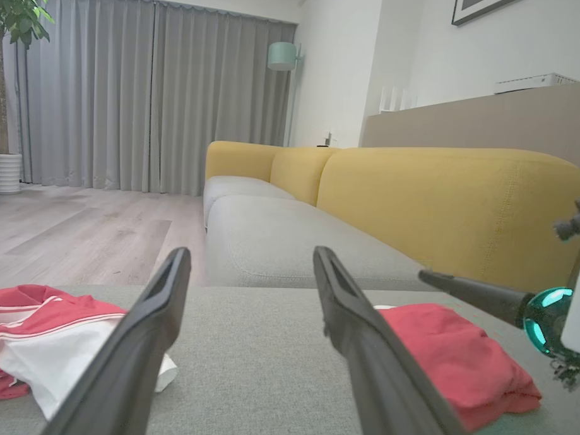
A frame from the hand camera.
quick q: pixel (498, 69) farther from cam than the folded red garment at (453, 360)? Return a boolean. True
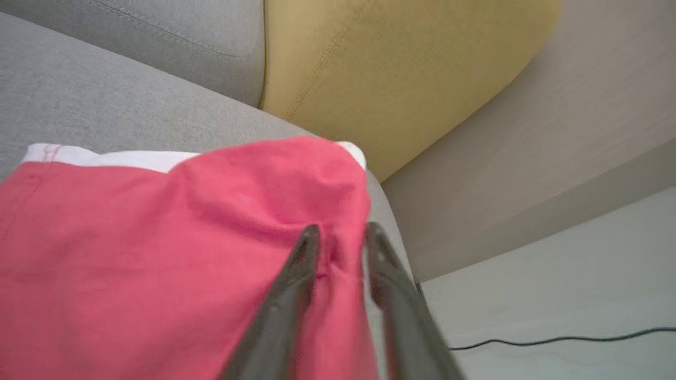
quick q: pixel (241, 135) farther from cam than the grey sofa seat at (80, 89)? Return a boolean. True
